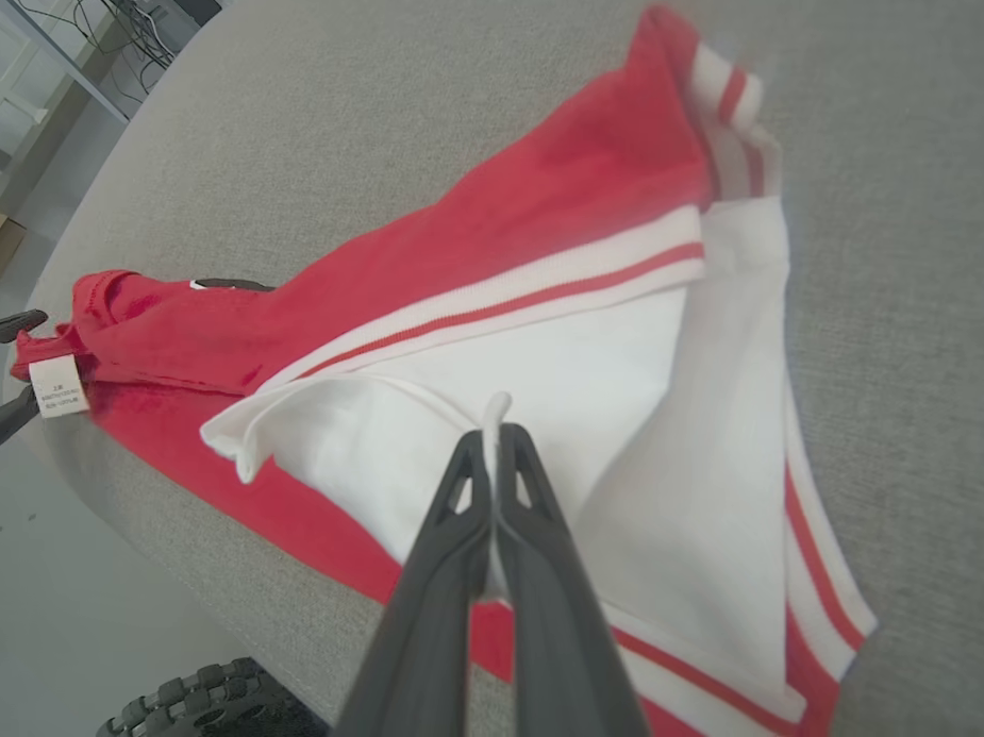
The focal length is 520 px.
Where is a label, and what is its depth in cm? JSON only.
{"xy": [60, 386], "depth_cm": 27.9}
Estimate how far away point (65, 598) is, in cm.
96.8
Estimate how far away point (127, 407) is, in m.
0.276
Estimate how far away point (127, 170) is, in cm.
44.1
